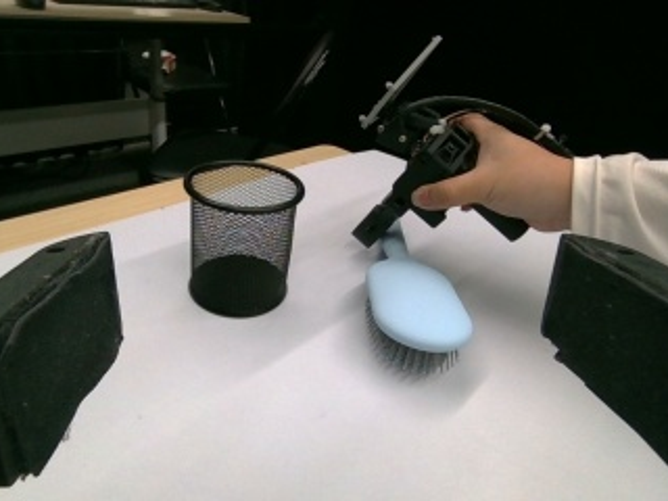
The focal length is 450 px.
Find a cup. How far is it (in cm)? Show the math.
Location: (245, 193)
Opposite edges: (244, 161), (244, 316)
Apparent size = 316 - 161 = 155 px
Real size: about 12.7 cm
Depth = focal length * real size / apparent size = 450 * 12.7 / 155 = 36.9 cm
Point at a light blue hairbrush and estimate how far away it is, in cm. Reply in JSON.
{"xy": [420, 322], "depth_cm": 31.8}
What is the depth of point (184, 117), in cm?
238.1
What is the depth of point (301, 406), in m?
0.292
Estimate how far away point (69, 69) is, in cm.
193.8
